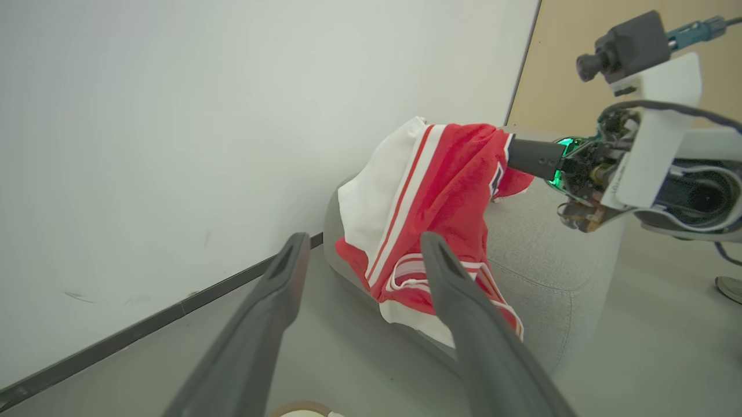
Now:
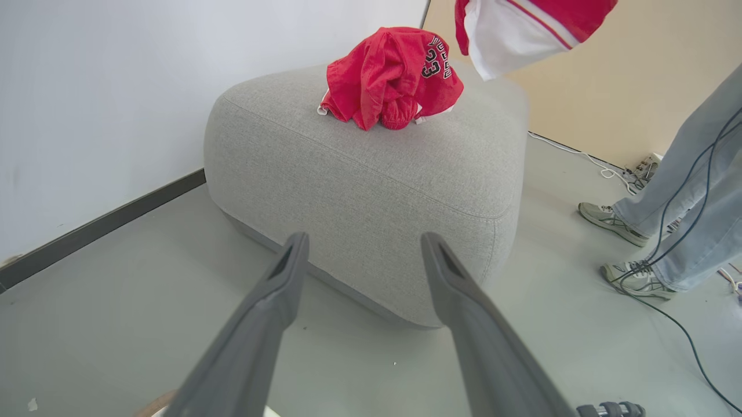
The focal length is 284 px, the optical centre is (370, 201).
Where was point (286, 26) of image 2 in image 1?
[386, 122]
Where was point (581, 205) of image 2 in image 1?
[718, 279]
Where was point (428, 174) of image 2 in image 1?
[503, 247]
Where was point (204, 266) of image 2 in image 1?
[316, 314]
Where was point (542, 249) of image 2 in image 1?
[664, 331]
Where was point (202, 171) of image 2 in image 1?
[321, 234]
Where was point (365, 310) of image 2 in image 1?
[451, 374]
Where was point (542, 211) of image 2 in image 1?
[665, 286]
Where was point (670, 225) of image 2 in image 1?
out of view
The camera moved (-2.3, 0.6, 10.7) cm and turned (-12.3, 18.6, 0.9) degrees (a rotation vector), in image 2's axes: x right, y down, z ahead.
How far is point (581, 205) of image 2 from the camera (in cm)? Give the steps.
Same point in image 1: (718, 279)
Lens distortion: too large to triangulate
Depth ~ 113.3 cm
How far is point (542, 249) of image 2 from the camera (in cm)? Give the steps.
Same point in image 1: (664, 331)
Lens distortion: too large to triangulate
Depth ~ 90.3 cm
